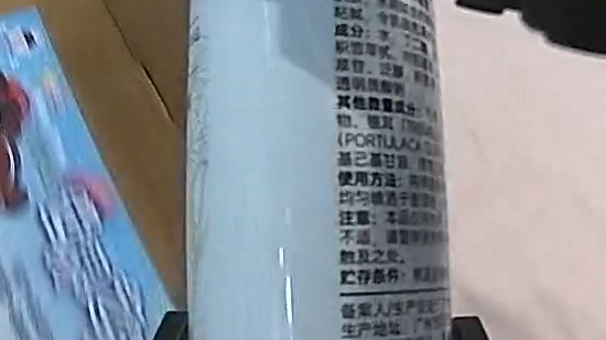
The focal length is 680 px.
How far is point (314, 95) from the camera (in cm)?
10.5
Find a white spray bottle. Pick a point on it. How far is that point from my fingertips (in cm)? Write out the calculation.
Where the fingertips would meet: pixel (316, 321), depth ≈ 13.1 cm
White spray bottle: pixel (316, 271), depth ≈ 10.0 cm
Ahead = object depth - fingertip depth = 10.0 - 13.1 = -3.1 cm
Right of the fingertips ≈ 0.0 cm
Down from the fingertips ≈ -1.6 cm
Straight-line distance = √(ahead² + right² + down²) = √((-3.1)² + 0.0² + (-1.6)²) = 3.5 cm
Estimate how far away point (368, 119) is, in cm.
10.6
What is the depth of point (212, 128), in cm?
10.9
